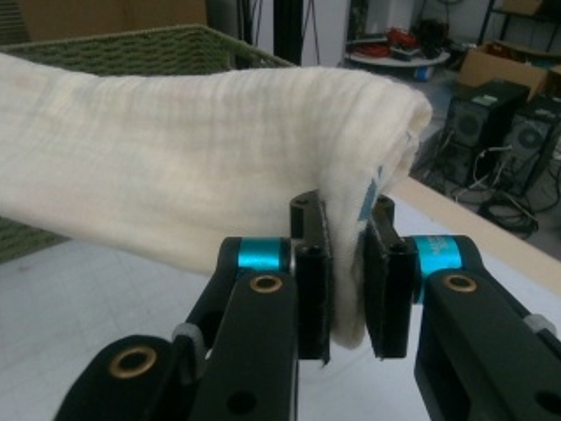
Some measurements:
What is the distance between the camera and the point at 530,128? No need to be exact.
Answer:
approx. 5 ft
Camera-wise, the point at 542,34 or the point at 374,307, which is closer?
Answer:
the point at 374,307
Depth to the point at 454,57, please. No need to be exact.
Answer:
approx. 9 ft
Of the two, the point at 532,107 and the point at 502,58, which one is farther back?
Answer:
the point at 502,58
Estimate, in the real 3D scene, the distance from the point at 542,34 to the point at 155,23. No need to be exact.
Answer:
approx. 8 ft
